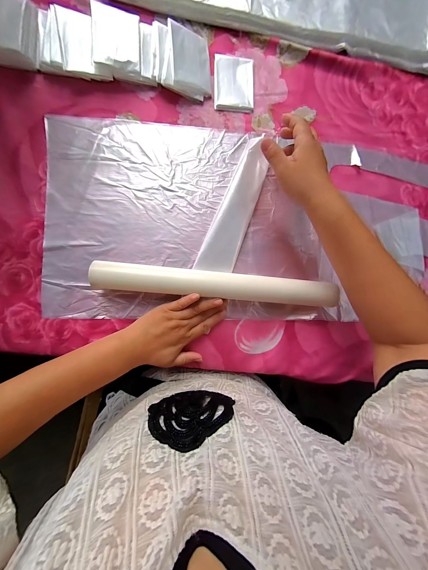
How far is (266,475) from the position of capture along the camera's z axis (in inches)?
7.08

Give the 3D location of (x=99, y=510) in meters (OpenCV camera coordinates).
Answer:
(-0.089, 0.176, 0.160)

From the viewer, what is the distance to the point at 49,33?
0.290 m

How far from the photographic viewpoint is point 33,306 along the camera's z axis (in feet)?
0.999

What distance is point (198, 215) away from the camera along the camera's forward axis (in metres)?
0.331

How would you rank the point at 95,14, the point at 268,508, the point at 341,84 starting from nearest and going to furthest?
1. the point at 268,508
2. the point at 95,14
3. the point at 341,84

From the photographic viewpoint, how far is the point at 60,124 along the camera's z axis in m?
0.309

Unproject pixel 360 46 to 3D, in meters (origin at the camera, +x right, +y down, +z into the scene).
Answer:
(0.248, -0.405, 0.347)

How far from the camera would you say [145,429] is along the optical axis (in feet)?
0.731

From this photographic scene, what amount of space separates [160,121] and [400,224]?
438 millimetres

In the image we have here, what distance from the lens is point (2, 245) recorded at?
30.2 cm

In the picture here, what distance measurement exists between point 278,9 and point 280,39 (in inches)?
1.56

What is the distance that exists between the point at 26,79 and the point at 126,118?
14.9 cm

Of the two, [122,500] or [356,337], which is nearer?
[122,500]

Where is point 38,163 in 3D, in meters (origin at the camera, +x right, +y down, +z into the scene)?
(-0.262, -0.180, 0.305)

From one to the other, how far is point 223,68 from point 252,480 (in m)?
0.541

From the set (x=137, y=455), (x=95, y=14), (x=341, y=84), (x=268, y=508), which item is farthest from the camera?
(x=341, y=84)

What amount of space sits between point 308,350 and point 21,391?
376 millimetres

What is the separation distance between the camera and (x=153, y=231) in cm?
32.3

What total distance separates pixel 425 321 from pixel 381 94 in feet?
1.341

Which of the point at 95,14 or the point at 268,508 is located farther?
the point at 95,14

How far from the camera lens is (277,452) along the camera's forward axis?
0.651 ft
